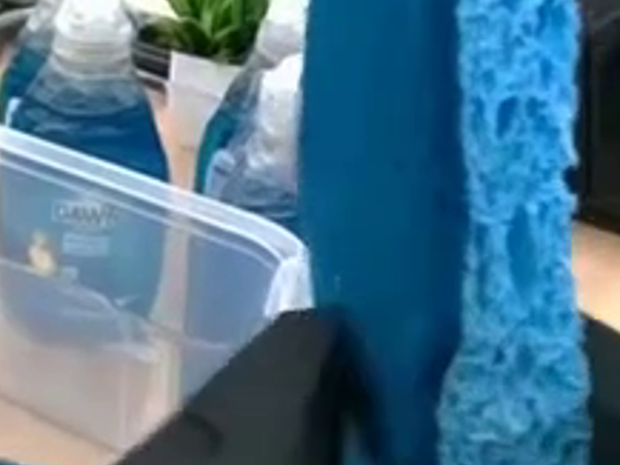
**Let me check the distance from pixel (455, 152) to pixel (98, 175). Measure in centimeters. Reply in plain English.**
The 3D distance between pixel (455, 152) and pixel (98, 175) comes to 23.6 cm.

**How far away does pixel (458, 98) sit from the point where this was shot, in centimeters? Reply in plain English.**
The estimated depth of pixel (458, 98) from the camera is 7.4 cm.

**Seen from the camera, which is farther off, pixel (281, 377) or pixel (64, 198)? Reply in plain English.**
When pixel (281, 377) and pixel (64, 198) are compared by camera distance, the farther is pixel (64, 198).

**Given pixel (607, 420) and pixel (270, 189), return the one farther from the camera. Reply in plain English.**
Of pixel (607, 420) and pixel (270, 189), the one sitting further away is pixel (270, 189).

**Pixel (455, 152) and pixel (98, 175): how much farther off is the second one, in centimeters? Reply in plain English.**
Behind pixel (455, 152), at a greater camera distance, sits pixel (98, 175), by 22.2 cm.

